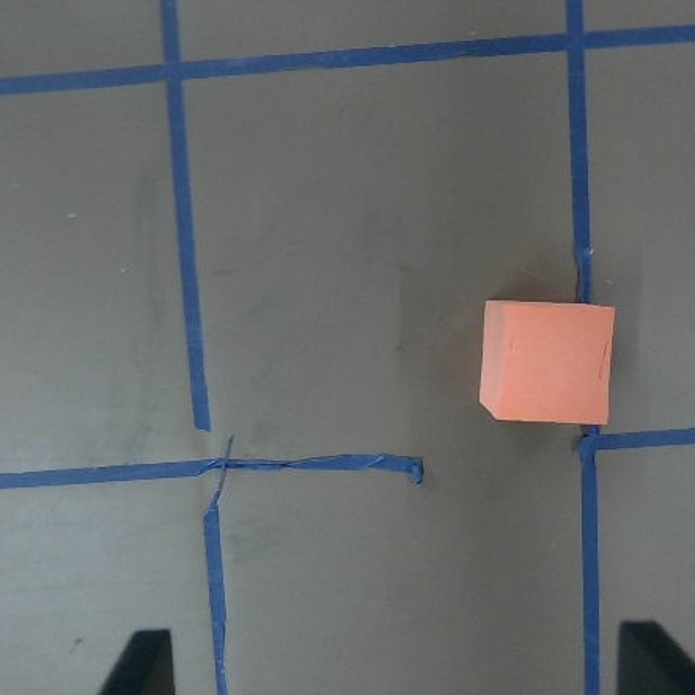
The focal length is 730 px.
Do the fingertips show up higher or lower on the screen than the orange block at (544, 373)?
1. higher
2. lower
2.
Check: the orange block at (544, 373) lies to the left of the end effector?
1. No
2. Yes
1.
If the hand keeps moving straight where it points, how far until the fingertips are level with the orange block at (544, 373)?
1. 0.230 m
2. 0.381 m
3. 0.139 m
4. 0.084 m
1.
